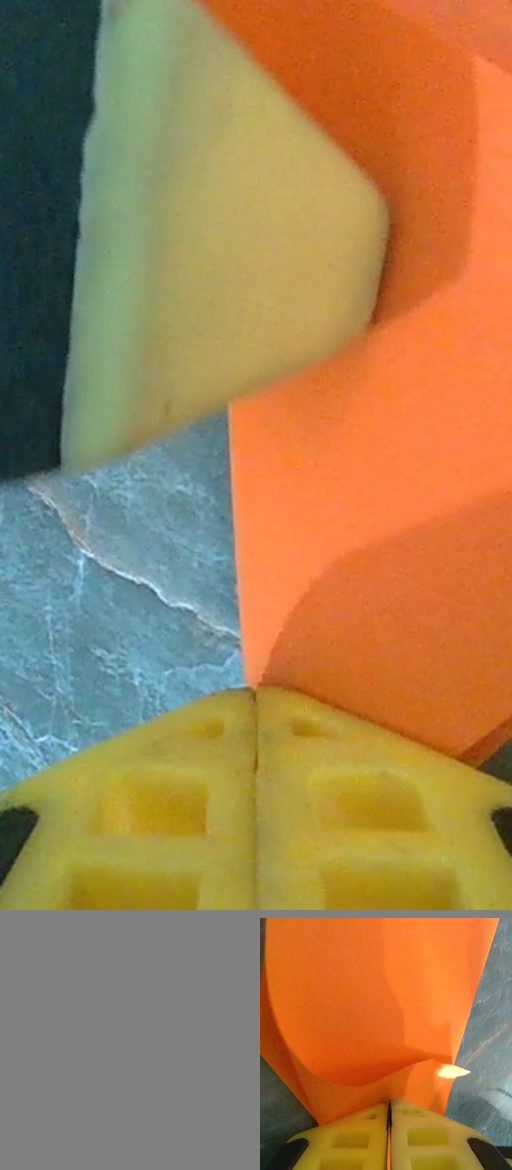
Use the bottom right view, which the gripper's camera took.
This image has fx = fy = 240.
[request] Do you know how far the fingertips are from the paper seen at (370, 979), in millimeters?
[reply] approximately 52 millimeters
